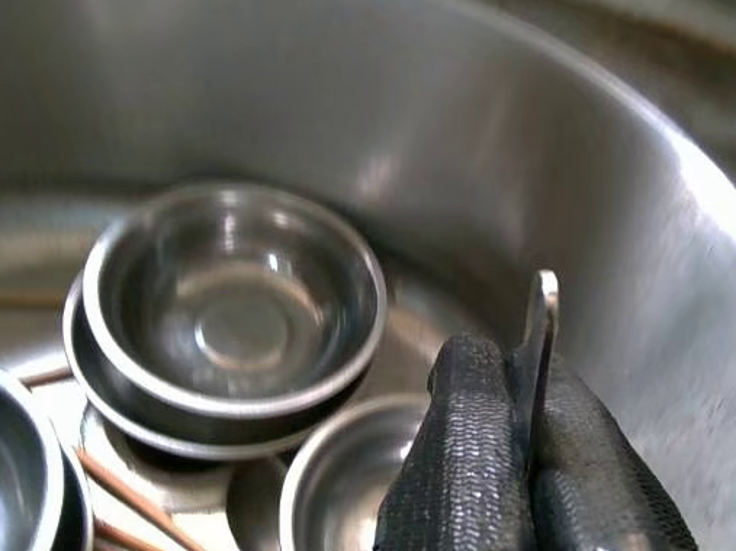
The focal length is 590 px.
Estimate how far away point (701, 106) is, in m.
0.313
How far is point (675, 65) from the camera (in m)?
0.335
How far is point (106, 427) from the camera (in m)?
0.308
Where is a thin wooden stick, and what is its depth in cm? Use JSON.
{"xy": [105, 477], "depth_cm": 28.6}
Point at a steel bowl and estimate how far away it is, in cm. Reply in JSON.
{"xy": [237, 299], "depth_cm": 37.0}
